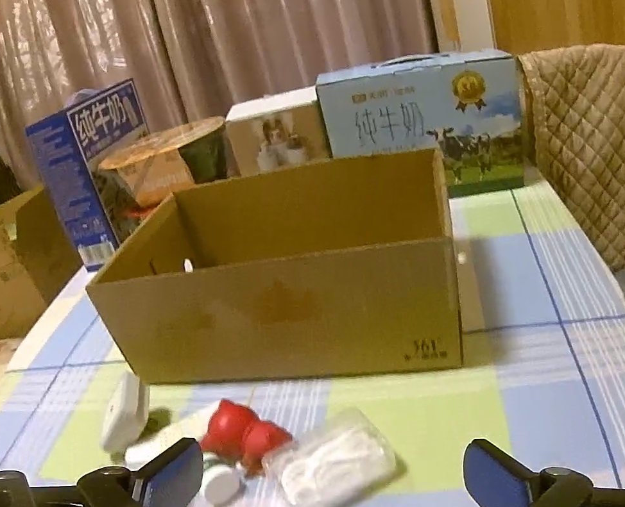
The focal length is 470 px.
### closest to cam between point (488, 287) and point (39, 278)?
Point (488, 287).

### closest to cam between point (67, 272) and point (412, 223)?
Point (412, 223).

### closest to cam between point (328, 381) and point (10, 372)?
Point (328, 381).

